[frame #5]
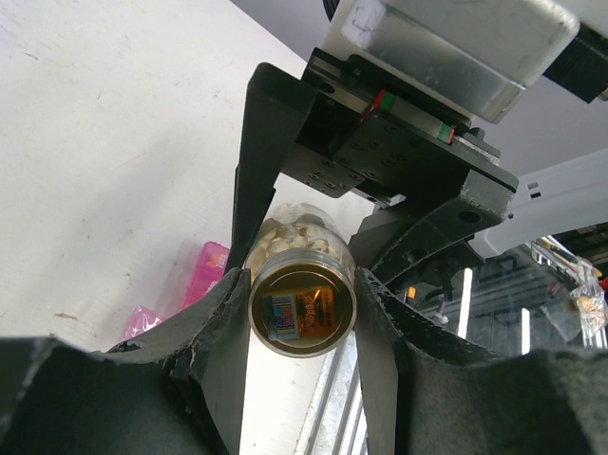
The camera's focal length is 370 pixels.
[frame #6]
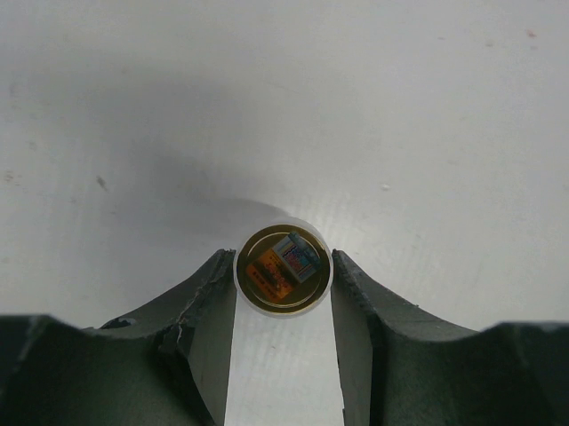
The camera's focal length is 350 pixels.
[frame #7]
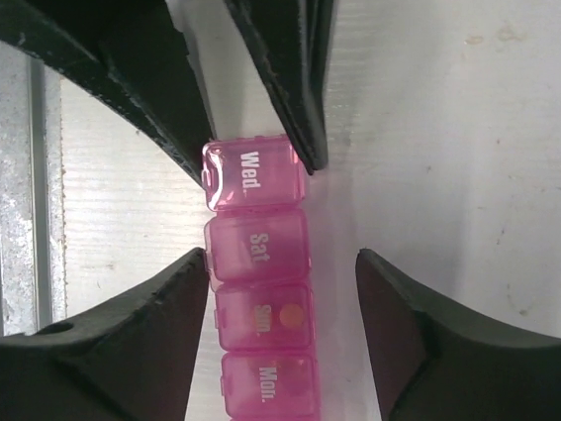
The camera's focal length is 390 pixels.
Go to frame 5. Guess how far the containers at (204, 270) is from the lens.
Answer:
34.7 centimeters or so.
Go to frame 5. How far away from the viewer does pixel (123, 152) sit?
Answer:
The camera is 37.5 centimeters from pixel (123, 152).
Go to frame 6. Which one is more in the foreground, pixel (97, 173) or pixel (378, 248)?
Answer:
Pixel (97, 173) is nearer.
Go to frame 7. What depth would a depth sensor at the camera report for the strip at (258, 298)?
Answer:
15.3 centimeters.
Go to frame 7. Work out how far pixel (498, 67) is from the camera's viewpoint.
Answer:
Depth: 15.4 centimeters.
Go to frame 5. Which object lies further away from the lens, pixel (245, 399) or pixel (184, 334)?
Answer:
It would be pixel (245, 399).
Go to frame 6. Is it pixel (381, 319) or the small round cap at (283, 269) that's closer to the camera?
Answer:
Pixel (381, 319) is nearer the lens.
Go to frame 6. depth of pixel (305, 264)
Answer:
Pixel (305, 264) sits about 13.7 centimeters away.
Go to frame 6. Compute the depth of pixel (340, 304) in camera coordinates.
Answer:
Pixel (340, 304) sits about 12.2 centimeters away.
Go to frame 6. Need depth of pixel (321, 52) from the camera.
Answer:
Maybe 16.7 centimeters.
